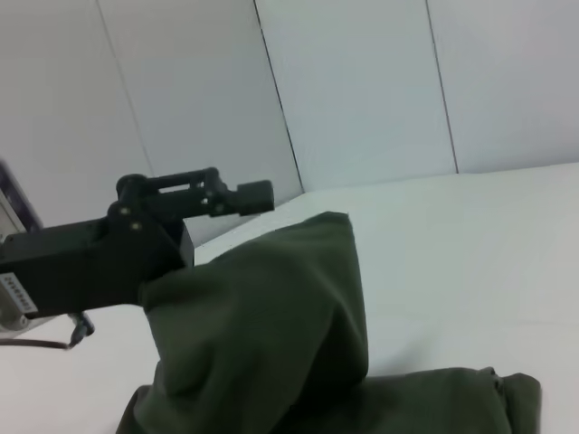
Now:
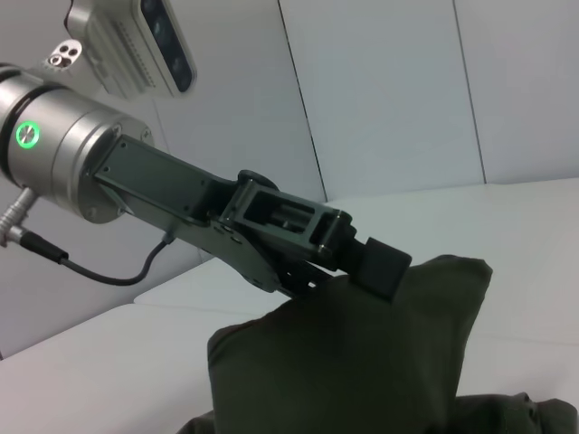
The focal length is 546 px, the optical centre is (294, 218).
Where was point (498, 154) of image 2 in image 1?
[469, 144]
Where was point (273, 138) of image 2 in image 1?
[249, 130]
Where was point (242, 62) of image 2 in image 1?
[216, 54]
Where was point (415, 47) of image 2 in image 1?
[388, 39]
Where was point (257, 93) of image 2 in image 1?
[232, 85]
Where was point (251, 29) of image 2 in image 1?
[225, 21]
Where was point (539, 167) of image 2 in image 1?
[509, 156]
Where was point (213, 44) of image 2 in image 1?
[187, 36]
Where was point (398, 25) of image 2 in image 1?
[371, 17]
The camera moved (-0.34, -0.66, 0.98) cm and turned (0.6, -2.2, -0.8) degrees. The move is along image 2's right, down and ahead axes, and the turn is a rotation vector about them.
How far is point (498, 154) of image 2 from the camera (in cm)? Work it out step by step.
In image 1: (469, 144)
Lens distortion: small
Without the rotation = (469, 144) rotated by (-0.6, 2.2, 0.8) degrees = (493, 152)
Shift in x = 493 - 498 = -5 px, too small to triangulate
Depth ≈ 102.2 cm
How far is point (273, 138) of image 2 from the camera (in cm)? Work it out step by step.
In image 1: (249, 130)
Lens distortion: small
Without the rotation = (249, 130) rotated by (-0.6, 2.2, 0.8) degrees = (271, 136)
Shift in x = 271 - 273 = -2 px, too small to triangulate
Depth ≈ 122.4 cm
